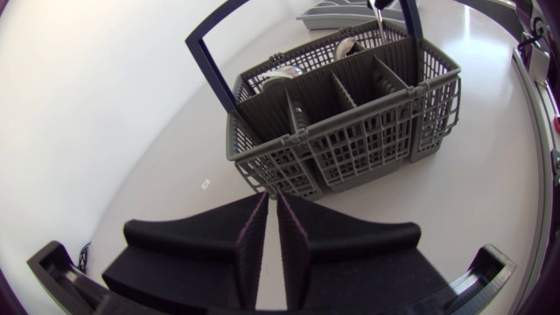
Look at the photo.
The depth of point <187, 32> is 22 inches.
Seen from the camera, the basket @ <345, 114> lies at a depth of 5 inches.
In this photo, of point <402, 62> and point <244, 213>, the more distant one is point <402, 62>.
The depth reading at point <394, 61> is 7 inches.
